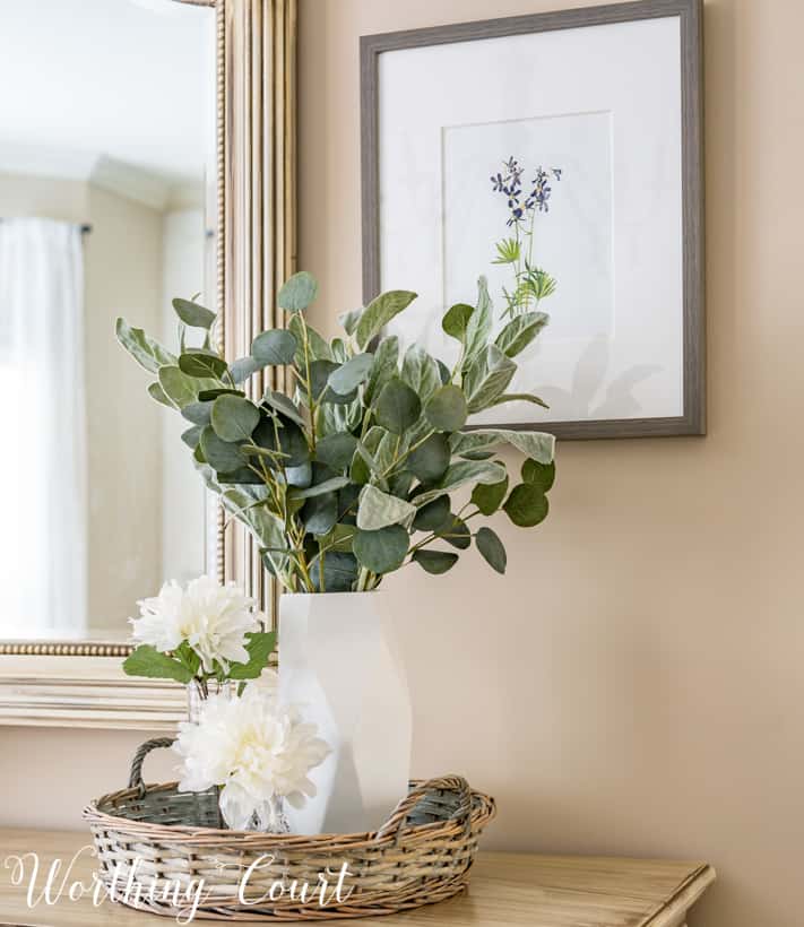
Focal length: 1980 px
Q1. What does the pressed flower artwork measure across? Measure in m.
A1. 0.44 meters

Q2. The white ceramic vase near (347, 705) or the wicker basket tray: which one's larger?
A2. The wicker basket tray

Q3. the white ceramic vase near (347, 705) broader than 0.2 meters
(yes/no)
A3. No

